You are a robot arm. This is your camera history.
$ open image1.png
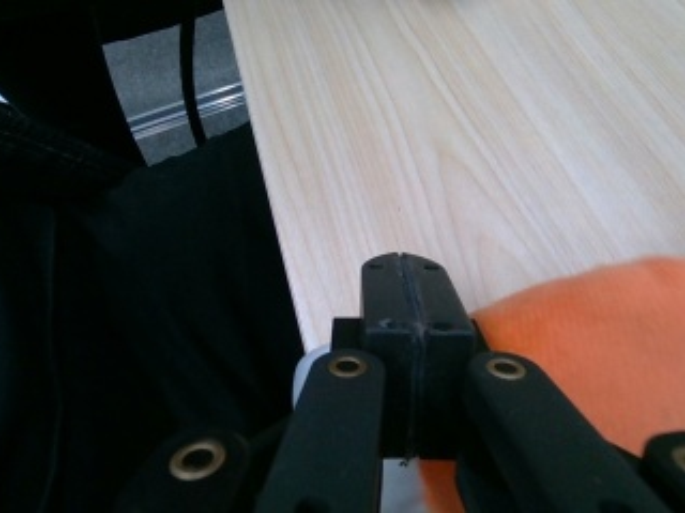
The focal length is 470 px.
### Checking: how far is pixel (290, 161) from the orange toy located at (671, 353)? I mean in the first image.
14.4 cm.

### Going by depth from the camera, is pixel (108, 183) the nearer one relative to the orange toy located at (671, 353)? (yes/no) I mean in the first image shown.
No.

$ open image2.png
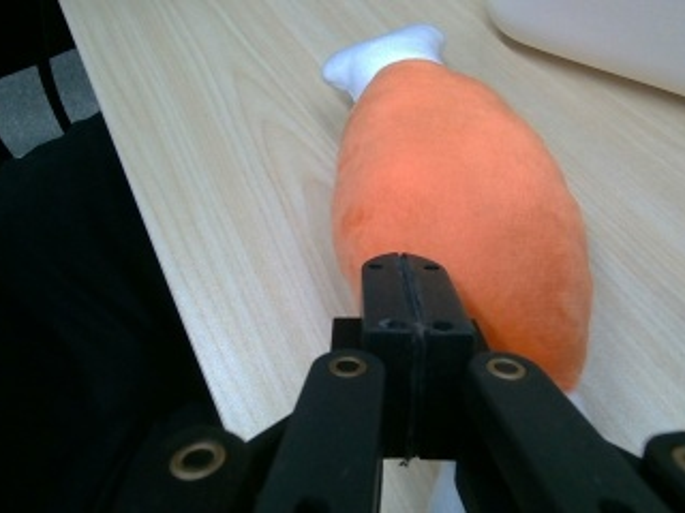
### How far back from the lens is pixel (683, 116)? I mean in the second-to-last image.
16.5 cm.

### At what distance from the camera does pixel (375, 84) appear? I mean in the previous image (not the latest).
20.2 cm.

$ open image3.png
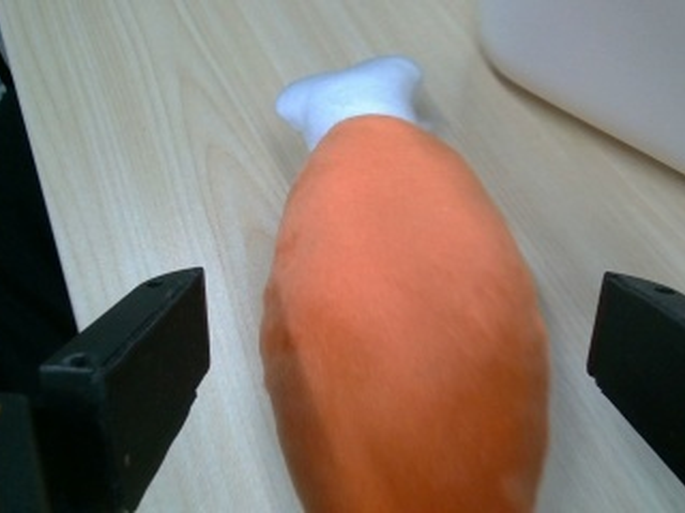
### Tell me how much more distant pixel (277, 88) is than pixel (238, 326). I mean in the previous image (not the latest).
5.6 cm.

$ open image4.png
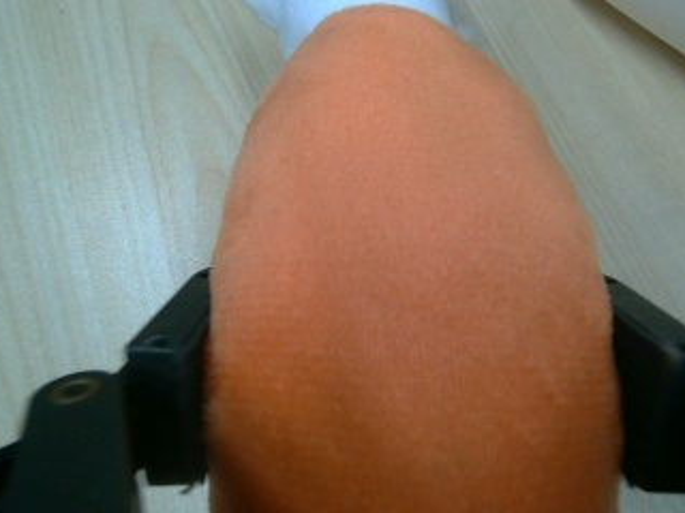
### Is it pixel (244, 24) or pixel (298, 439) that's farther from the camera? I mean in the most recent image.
Pixel (244, 24).

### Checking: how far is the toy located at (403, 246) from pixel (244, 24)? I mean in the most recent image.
10.3 cm.

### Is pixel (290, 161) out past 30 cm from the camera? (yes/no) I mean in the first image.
No.

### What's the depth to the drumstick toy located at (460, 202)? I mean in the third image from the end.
10.7 cm.

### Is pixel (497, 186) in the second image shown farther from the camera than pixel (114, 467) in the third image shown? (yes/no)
Yes.

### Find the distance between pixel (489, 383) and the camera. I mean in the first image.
6.6 cm.

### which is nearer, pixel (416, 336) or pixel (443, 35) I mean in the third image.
Pixel (416, 336).

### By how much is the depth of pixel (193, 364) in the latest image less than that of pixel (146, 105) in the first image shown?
105.8 cm.

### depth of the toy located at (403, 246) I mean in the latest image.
6.5 cm.

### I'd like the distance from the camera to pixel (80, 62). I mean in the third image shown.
21.1 cm.

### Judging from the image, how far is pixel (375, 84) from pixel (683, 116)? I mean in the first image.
11.8 cm.

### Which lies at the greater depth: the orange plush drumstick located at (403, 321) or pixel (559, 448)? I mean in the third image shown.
Pixel (559, 448).

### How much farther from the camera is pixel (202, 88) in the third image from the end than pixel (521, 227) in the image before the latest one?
7.2 cm.

